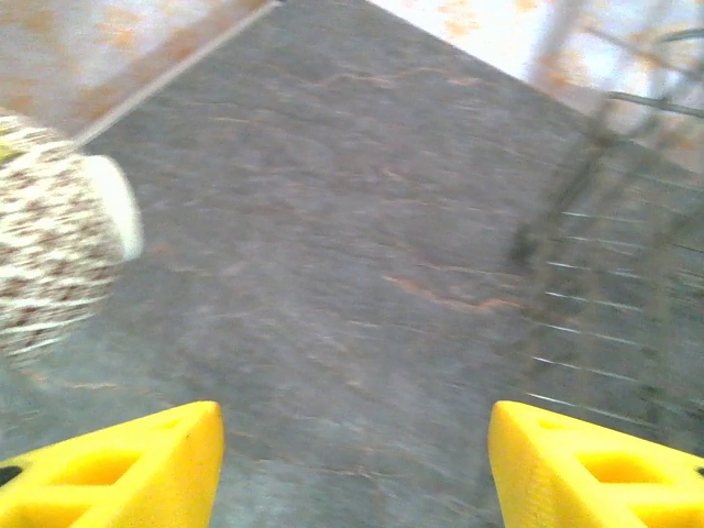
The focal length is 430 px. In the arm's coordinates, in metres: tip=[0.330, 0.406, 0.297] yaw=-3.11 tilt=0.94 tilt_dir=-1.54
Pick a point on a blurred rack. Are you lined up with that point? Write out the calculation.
Blurred rack: pixel (616, 276)
Where the gripper would land, going straight down: (357, 467)
Error right in the picture ≈ 0.251 m
Error up in the picture ≈ 0.164 m
Picture right, in the arm's axes = (cos(yaw), sin(yaw)) = (cos(-3.11), sin(-3.11)) = (-1.000, -0.032)
Picture up, in the arm's axes = (-sin(yaw), cos(yaw)) = (0.032, -1.000)
Move = error right × picture right + error up × picture up = 0.251 × (-1.000, -0.032) + 0.164 × (0.032, -1.000) = (-0.246, -0.172) m
Goal = tip + move = (0.330, 0.406) + (-0.246, -0.172) = (0.084, 0.234) m
Distance to move = √((-0.246)² + (-0.172)²) = 0.300 m
Lined up (within 0.02 m)? 0.300 ≥ 0.02, so no
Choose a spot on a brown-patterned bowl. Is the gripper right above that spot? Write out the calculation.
Brown-patterned bowl: pixel (55, 253)
Where the gripper would land, going straight down: (357, 467)
Error right in the picture ≈ -0.113 m
Error up in the picture ≈ 0.064 m
Picture right, in the arm's axes = (cos(yaw), sin(yaw)) = (cos(-3.11), sin(-3.11)) = (-1.000, -0.032)
Picture up, in the arm's axes = (-sin(yaw), cos(yaw)) = (0.032, -1.000)
Move = error right × picture right + error up × picture up = -0.113 × (-1.000, -0.032) + 0.064 × (0.032, -1.000) = (0.115, -0.060) m
Goal = tip + move = (0.330, 0.406) + (0.115, -0.060) = (0.445, 0.346) m
Distance to move = √(0.115² + (-0.060)²) = 0.130 m
Lined up (within 0.02 m)? 0.130 ≥ 0.02, so no
